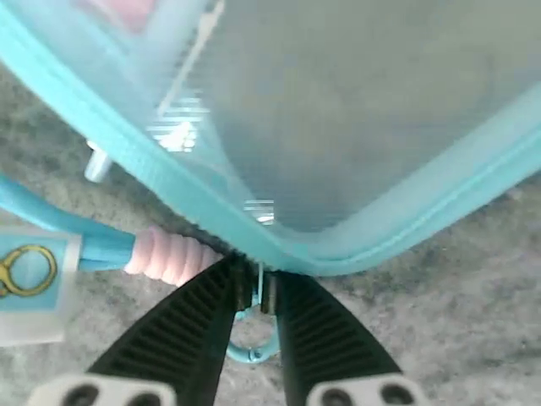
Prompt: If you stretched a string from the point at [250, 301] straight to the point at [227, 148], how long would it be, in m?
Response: Roughly 0.048 metres in a straight line.

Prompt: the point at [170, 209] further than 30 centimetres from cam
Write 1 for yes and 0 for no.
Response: 0

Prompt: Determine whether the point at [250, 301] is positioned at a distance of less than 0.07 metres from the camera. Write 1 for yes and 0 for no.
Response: 0

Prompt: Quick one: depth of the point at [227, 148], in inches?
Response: It's roughly 4.4 inches from the lens.

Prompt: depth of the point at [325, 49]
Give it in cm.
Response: 9.8 centimetres or so.

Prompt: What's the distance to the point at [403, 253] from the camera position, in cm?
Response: The point at [403, 253] sits about 11.0 centimetres away.

